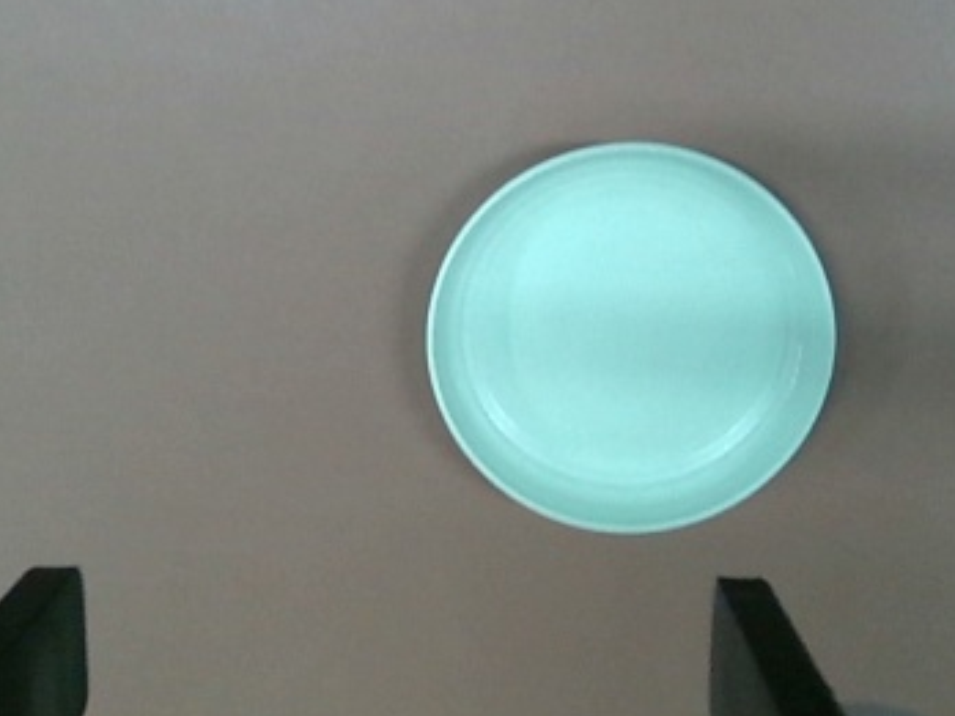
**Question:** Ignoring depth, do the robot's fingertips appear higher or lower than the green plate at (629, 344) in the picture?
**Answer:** The robot's fingertips are lower in the picture.

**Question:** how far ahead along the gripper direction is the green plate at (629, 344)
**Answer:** Still 381 millimeters.

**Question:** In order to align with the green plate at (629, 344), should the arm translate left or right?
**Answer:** Looks like right.

